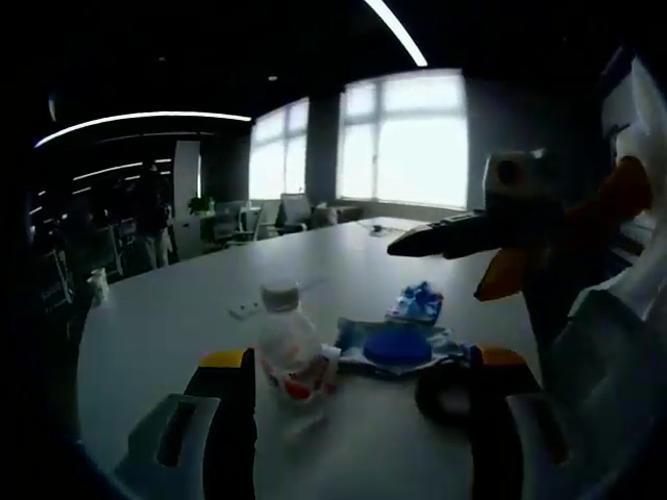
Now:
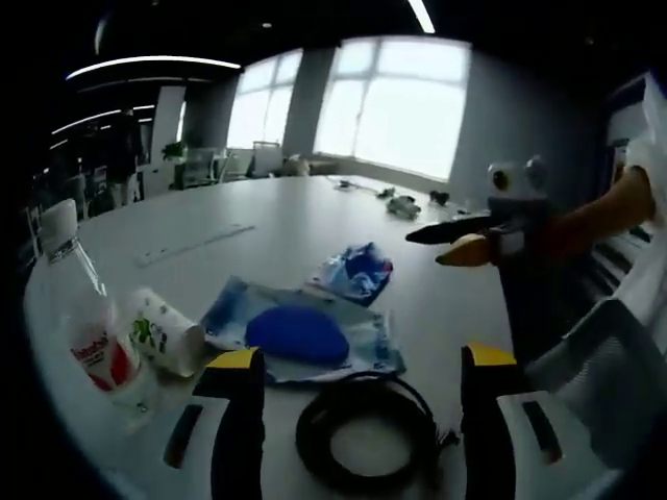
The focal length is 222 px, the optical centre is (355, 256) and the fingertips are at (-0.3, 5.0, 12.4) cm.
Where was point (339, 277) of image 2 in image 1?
[412, 309]
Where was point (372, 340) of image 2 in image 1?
[444, 343]
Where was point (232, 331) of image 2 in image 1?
[355, 352]
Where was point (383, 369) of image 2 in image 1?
[455, 355]
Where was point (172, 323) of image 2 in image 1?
[327, 351]
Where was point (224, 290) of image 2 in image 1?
[340, 327]
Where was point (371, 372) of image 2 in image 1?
[451, 357]
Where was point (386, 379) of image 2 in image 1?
[459, 360]
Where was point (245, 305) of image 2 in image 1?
[357, 335]
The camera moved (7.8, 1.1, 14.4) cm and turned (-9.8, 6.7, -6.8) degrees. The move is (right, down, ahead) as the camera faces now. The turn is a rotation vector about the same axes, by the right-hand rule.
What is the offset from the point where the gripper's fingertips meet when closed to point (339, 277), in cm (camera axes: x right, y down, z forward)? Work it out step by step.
Match in image 1: (412, 309)
Lens distortion: too large to triangulate
Depth by eye ≈ 30.8 cm
Right of the camera = (x - centre x) × depth / focal length = (339 - 355) × 30.8 / 222 = -2.2 cm
Down from the camera = (y - centre y) × depth / focal length = (277 - 256) × 30.8 / 222 = 2.9 cm
From the fingertips = (right, down, depth) - fingertips = (-2.2, 2.9, 30.8) - (-0.3, 5.0, 12.4) = (-1.9, -2.1, 18.4) cm
Between the fingers? no
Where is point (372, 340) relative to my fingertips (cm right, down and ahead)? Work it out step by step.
Match in image 1: (444, 343)
Lens distortion: too large to triangulate
Depth by eye ≈ 22.8 cm
Right of the camera ≈ 1.9 cm
Down from the camera ≈ 9.1 cm
From the fingertips = (right, down, depth) - fingertips = (1.9, 9.1, 22.8) - (-0.3, 5.0, 12.4) = (2.2, 4.1, 10.4) cm
Between the fingers? no
